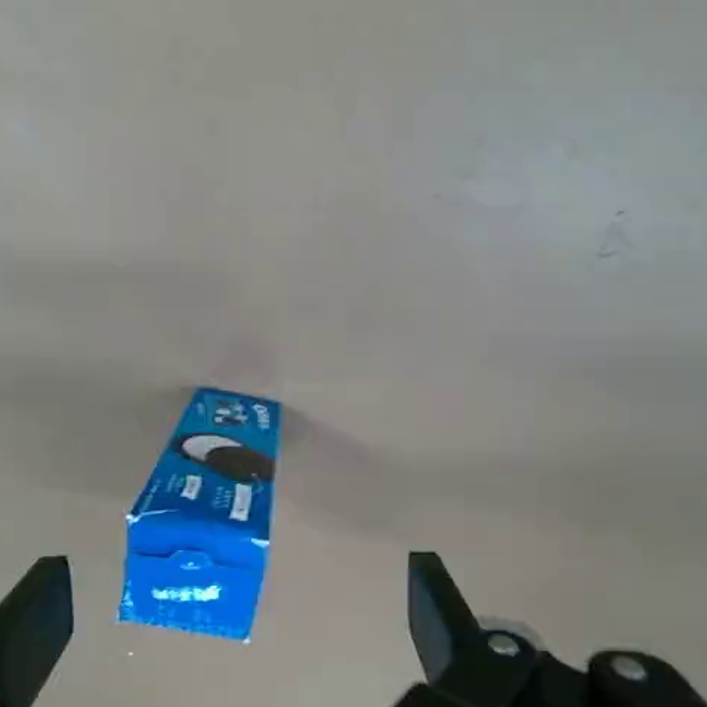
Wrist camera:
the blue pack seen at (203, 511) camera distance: 25.0 cm.
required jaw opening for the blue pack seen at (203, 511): 6.0 cm.
